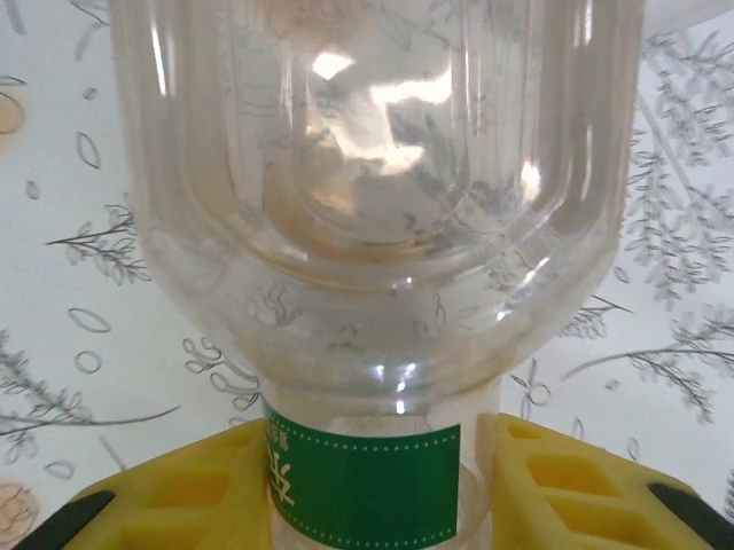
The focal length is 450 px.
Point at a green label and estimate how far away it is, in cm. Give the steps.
Pixel: (360, 493)
Edge pixels: (271, 472), (456, 494)
Size in the image = sqrt((456 - 271)^2 + (494 - 472)^2) = 186 px
Actual size ≈ 3.1 cm
Depth = focal length * actual size / size in the image = 450 * 3.1 / 186 = 7.5 cm
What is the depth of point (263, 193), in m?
0.123
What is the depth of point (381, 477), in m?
0.068
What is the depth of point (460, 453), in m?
0.072
